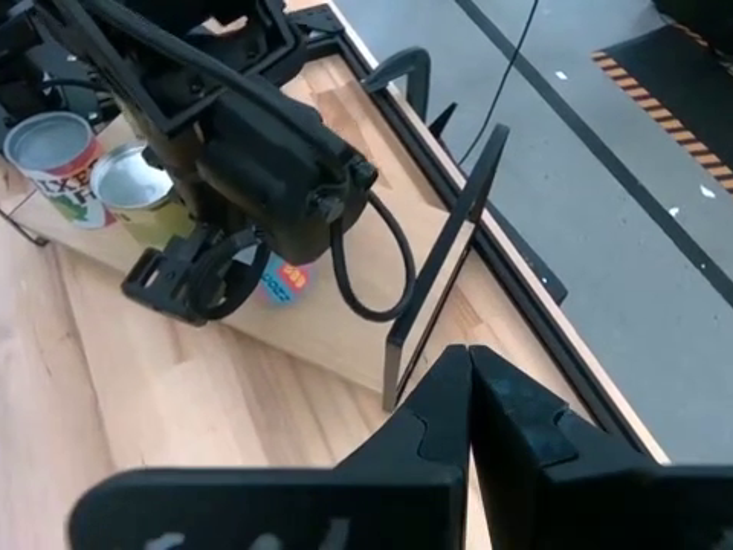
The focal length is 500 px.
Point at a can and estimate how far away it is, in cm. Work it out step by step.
Location: (54, 150)
Opposite edges: (43, 194), (97, 140)
Size in the image = √((97 − 43)² + (194 − 140)²) = 76 px
Physical size ≈ 6.5 cm
Depth = focal length × physical size / size in the image = 500 × 6.5 / 76 = 42.8 cm
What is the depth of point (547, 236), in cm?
162.9
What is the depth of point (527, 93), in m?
1.964
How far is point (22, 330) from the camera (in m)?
0.462
